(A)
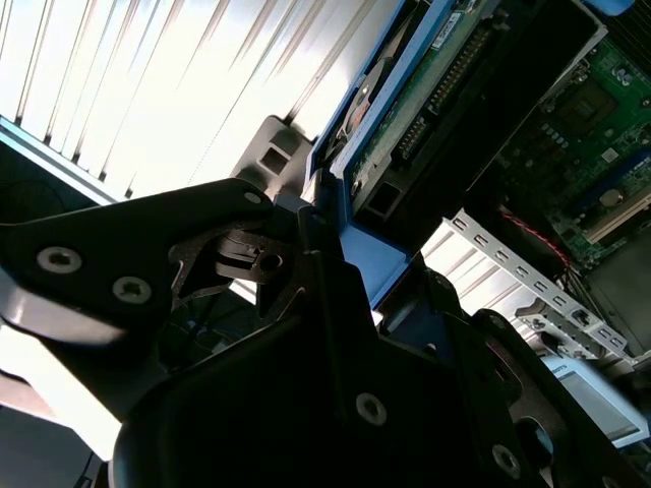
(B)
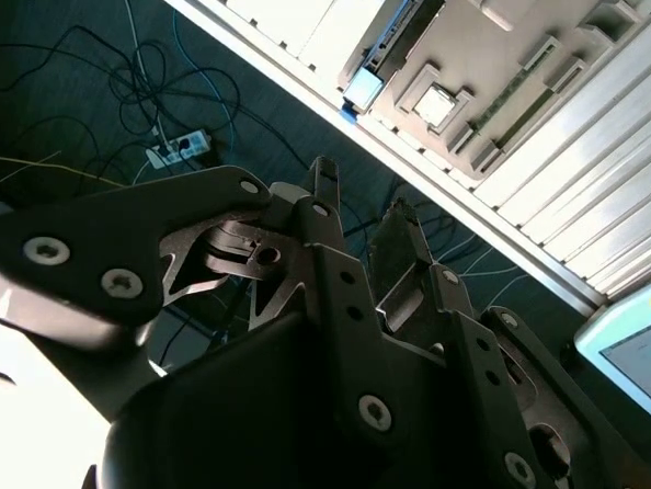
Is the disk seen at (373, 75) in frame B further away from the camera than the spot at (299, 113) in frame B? No.
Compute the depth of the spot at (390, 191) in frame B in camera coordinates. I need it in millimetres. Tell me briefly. I'd say 1451mm.
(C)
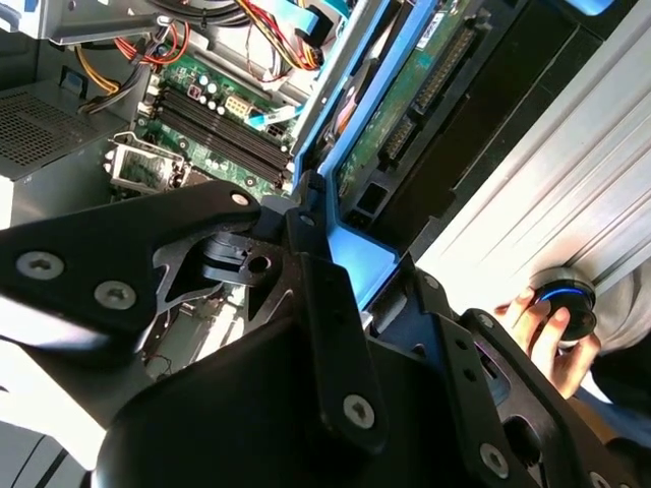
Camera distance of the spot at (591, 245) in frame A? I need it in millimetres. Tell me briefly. The depth is 456mm.
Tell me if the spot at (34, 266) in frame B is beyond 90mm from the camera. No.
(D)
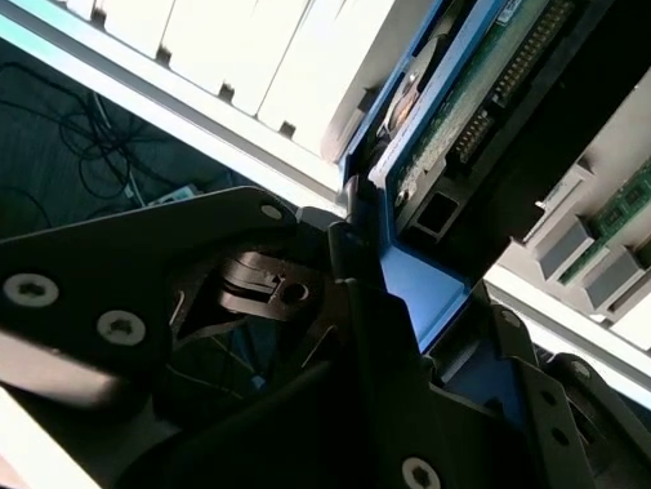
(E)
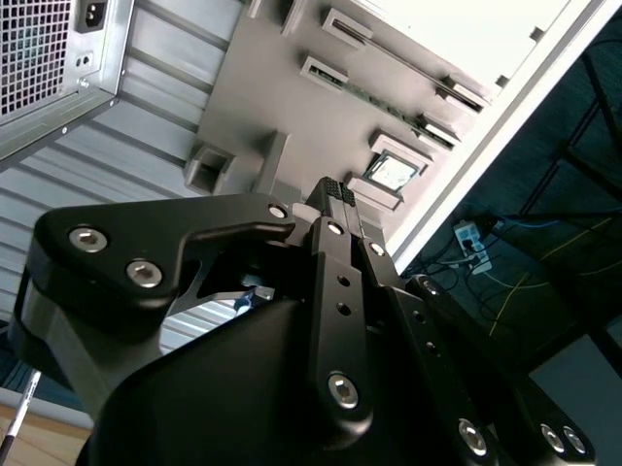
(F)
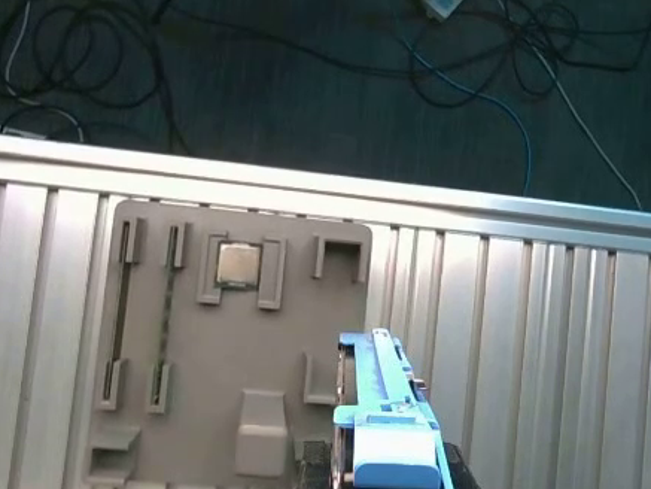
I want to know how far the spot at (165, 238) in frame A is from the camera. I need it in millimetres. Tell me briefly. Approximately 83mm.
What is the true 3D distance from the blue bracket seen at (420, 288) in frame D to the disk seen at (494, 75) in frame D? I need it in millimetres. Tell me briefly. They're about 52mm apart.
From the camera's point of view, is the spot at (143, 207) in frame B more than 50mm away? Yes.
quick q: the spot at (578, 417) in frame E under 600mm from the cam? No.
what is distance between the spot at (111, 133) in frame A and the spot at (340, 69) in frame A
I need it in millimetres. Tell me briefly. Around 298mm.
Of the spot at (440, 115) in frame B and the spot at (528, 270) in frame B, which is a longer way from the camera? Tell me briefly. Farther: the spot at (528, 270) in frame B
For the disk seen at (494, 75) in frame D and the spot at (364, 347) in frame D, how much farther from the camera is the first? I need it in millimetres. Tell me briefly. By about 32mm.
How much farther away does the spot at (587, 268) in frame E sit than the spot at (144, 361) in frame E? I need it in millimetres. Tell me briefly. Estimated 1352mm.
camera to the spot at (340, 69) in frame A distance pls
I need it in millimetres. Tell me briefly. Its depth is about 420mm.
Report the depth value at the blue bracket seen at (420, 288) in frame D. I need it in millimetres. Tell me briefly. It's 125mm away.
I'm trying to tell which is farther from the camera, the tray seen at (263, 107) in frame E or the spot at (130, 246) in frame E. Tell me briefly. The tray seen at (263, 107) in frame E is further away.
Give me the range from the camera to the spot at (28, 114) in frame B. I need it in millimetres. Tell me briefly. Roughly 1463mm.
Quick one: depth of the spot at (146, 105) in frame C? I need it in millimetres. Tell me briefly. 363mm or so.
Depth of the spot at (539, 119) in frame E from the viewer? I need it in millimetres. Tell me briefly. The spot at (539, 119) in frame E sits about 1129mm away.
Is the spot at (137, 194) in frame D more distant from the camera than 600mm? Yes.
